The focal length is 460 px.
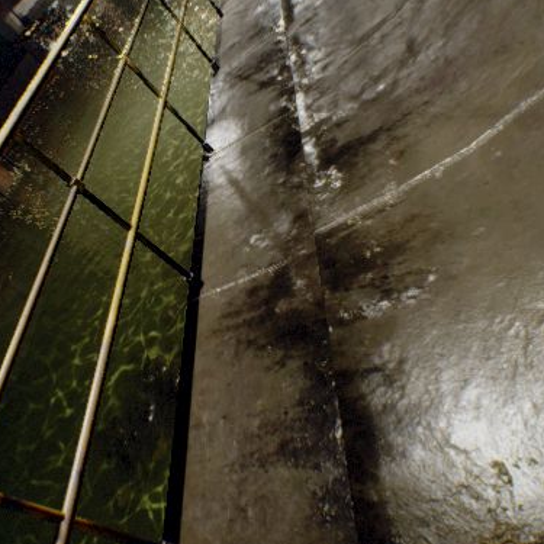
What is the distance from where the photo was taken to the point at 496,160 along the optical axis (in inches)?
69.2

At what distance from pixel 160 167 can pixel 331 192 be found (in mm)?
14597

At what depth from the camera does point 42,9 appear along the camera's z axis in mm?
20125

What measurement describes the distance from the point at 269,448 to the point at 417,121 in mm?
1526

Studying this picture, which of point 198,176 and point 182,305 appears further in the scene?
point 198,176

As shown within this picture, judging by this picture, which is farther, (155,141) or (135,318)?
(135,318)

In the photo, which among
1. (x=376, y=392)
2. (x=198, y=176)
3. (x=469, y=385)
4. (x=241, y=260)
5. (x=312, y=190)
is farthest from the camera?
(x=198, y=176)

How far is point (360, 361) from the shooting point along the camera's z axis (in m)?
1.75

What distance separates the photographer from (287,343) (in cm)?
210

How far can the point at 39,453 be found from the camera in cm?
1043

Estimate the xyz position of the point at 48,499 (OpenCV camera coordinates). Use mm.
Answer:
(-4761, 4771, 9800)

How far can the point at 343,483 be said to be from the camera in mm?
1688

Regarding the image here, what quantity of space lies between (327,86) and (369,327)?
1.64 meters

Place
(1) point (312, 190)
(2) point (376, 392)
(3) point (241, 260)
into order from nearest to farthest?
1. (2) point (376, 392)
2. (1) point (312, 190)
3. (3) point (241, 260)

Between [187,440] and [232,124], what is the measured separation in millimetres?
2295

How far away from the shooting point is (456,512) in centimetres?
138

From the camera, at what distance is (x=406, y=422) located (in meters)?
1.56

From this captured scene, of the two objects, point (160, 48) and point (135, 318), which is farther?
point (160, 48)

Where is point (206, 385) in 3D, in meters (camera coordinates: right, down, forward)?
(-0.32, 0.52, 2.22)

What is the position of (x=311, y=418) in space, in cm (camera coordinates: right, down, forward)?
(13, 54, 187)

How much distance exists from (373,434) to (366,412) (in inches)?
2.8

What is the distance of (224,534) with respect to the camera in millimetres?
1810

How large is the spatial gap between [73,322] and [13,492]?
14.0 ft
